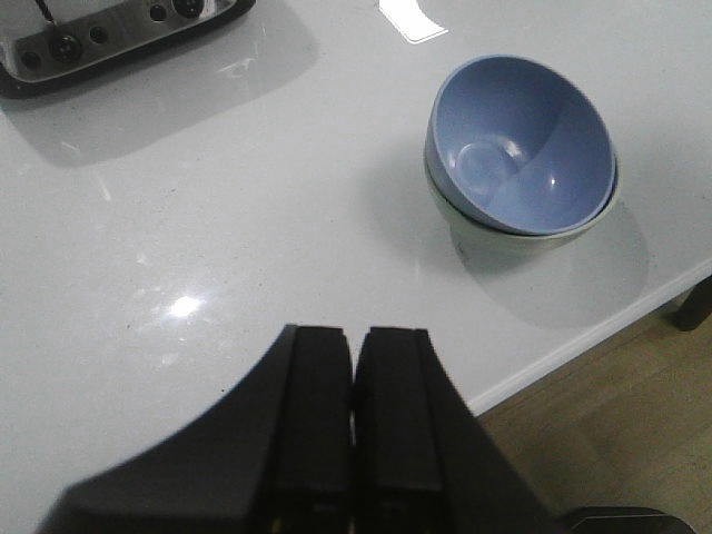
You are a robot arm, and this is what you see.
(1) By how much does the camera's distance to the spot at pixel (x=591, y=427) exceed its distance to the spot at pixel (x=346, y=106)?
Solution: roughly 24.4 inches
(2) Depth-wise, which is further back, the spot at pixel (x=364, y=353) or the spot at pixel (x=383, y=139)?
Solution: the spot at pixel (x=383, y=139)
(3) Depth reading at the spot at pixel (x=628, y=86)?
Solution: roughly 19.4 inches
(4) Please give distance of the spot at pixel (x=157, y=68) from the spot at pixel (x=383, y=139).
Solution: roughly 9.4 inches
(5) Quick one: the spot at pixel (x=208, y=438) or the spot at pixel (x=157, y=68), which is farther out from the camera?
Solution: the spot at pixel (x=157, y=68)
